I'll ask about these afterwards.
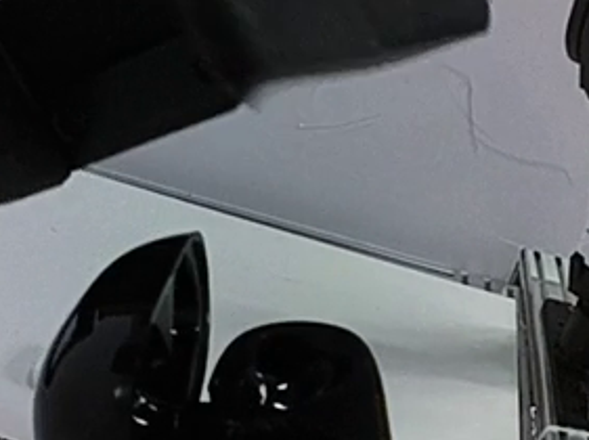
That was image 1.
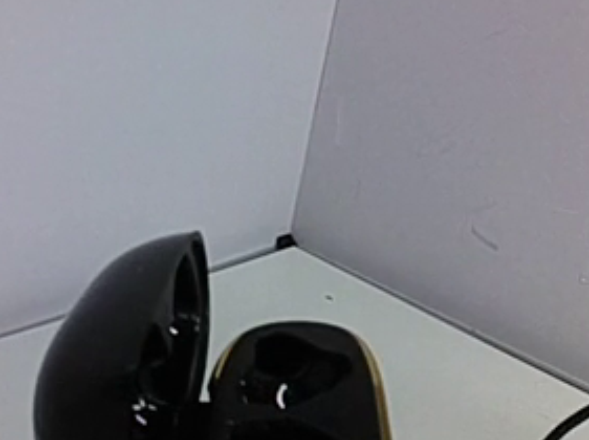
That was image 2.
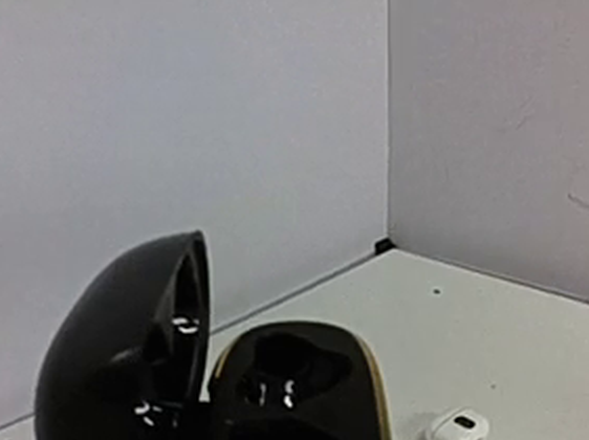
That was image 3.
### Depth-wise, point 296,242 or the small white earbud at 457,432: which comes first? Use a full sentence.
Comparing how far point 296,242 and the small white earbud at 457,432 are from the camera, the nearer is the small white earbud at 457,432.

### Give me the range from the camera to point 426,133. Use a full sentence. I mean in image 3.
The camera is separated from point 426,133 by 98.3 centimeters.

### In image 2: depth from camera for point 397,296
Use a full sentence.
The estimated depth of point 397,296 from the camera is 100.9 centimeters.

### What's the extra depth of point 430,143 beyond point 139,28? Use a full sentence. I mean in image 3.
The depth of point 430,143 minus the depth of point 139,28 comes out to 31.1 centimeters.

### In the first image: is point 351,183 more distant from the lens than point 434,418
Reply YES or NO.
YES.

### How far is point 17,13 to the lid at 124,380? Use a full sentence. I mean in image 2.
The distance from point 17,13 to the lid at 124,380 is 60.9 centimeters.

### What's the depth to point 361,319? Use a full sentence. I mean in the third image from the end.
Measured from the camera, point 361,319 is 71.4 centimeters away.

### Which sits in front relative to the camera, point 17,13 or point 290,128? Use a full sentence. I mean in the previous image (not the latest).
Of point 17,13 and point 290,128, the shallower in depth is point 17,13.

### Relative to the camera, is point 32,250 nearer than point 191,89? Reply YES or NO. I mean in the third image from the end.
NO.

